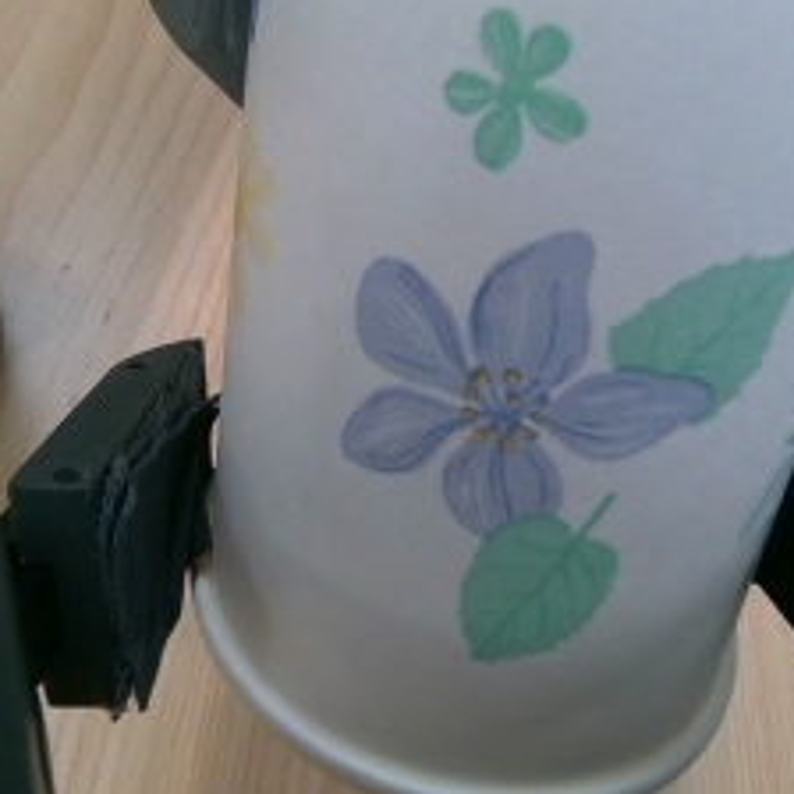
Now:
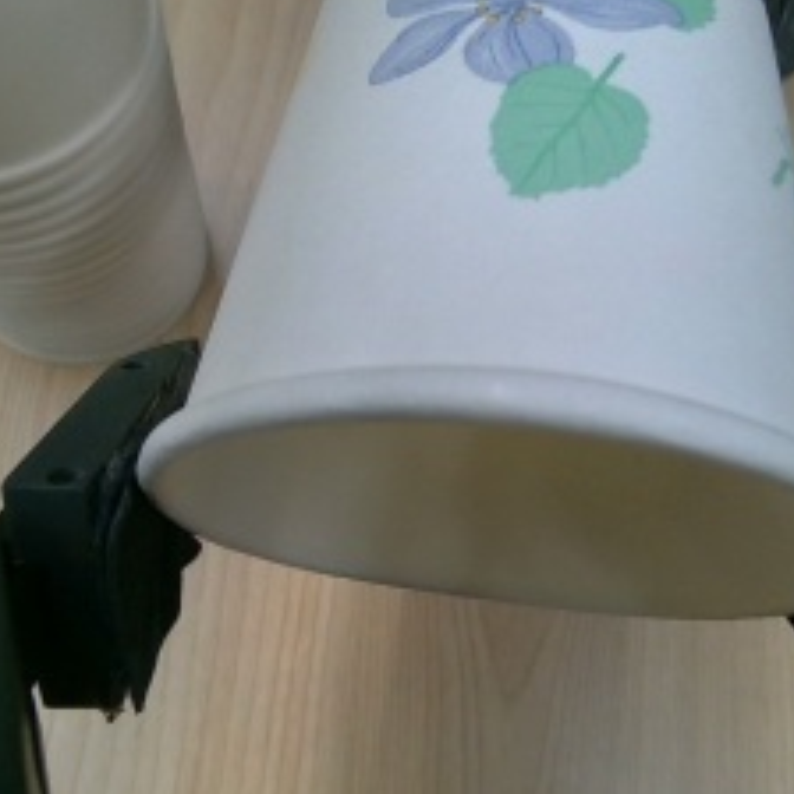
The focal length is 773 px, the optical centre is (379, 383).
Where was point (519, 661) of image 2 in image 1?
out of view
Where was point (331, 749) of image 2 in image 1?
out of view
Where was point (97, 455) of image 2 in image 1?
on the gripper
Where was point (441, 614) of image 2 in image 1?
out of view
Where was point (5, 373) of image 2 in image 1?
out of view
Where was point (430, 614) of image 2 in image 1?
out of view
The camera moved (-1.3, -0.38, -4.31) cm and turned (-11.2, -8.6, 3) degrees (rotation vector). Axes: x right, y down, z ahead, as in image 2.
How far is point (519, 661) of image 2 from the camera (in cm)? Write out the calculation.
In image 1: out of view, so can't triangulate
Depth ≈ 20.8 cm
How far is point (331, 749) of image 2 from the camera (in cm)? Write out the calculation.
In image 1: out of view, so can't triangulate
Depth ≈ 19.7 cm
